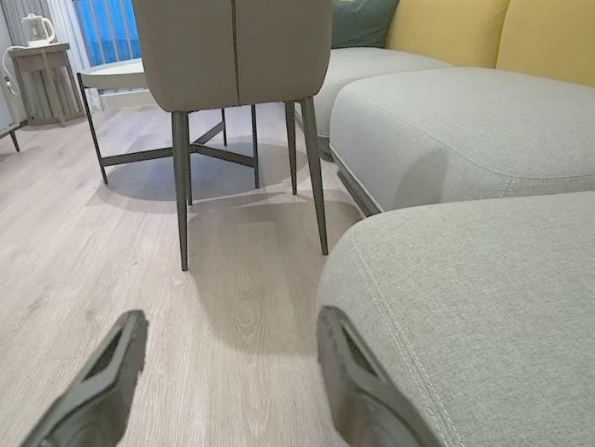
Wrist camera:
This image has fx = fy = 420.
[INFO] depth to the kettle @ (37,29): 2.7 meters
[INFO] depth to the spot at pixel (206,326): 0.9 meters
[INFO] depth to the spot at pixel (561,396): 0.3 meters
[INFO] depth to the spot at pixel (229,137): 2.1 meters
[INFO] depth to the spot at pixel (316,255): 1.1 meters
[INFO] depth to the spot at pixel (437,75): 1.3 meters
